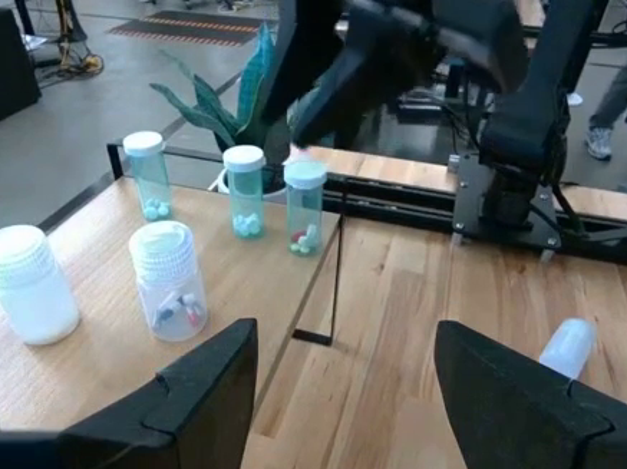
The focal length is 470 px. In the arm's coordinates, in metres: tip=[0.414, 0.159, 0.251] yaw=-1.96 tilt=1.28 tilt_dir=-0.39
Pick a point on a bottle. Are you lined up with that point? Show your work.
Bottle: at (15, 257)
Spot straight below the gripper: below the image
Offset right in the image ≈ -0.160 m
Offset up in the image ≈ 0.108 m
Image right, in the arm's axes = (cos(yaw), sin(yaw)) = (cos(-1.96), sin(-1.96)) = (-0.379, -0.925)
Image up, in the arm's axes = (-sin(yaw), cos(yaw)) = (0.925, -0.379)
Move = offset right · image right + offset up · image up = -0.160 · (-0.379, -0.925) + 0.108 · (0.925, -0.379) = (0.161, 0.107) m
Goal = tip + move = (0.414, 0.159) + (0.161, 0.107) = (0.575, 0.266) m
Length of the move = √(0.161² + 0.107²) = 0.193 m
Lined up (within 0.02 m)? 0.193 ≥ 0.02, so no
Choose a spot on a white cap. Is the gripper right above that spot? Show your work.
White cap: at (142, 144)
Spot straight below the gripper: below the image
Offset right in the image ≈ -0.130 m
Offset up in the image ≈ 0.230 m
Image right, in the arm's axes = (cos(yaw), sin(yaw)) = (cos(-1.96), sin(-1.96)) = (-0.379, -0.925)
Image up, in the arm's axes = (-sin(yaw), cos(yaw)) = (0.925, -0.379)
Move = offset right · image right + offset up · image up = -0.130 · (-0.379, -0.925) + 0.230 · (0.925, -0.379) = (0.262, 0.033) m
Goal = tip + move = (0.414, 0.159) + (0.262, 0.033) = (0.676, 0.192) m
Length of the move = √(0.262² + 0.033²) = 0.264 m
Lined up (within 0.02 m)? 0.264 ≥ 0.02, so no
